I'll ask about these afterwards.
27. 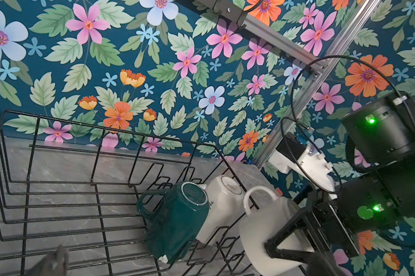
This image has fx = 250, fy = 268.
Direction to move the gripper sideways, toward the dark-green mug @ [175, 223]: left.
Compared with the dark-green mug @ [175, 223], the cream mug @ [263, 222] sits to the right in the photo.
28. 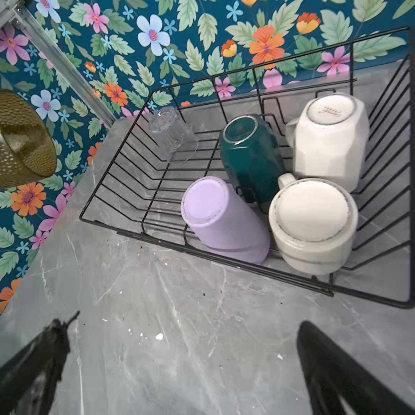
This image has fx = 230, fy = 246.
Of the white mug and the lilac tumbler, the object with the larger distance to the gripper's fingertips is the white mug.
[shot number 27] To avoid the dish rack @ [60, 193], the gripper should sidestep right.
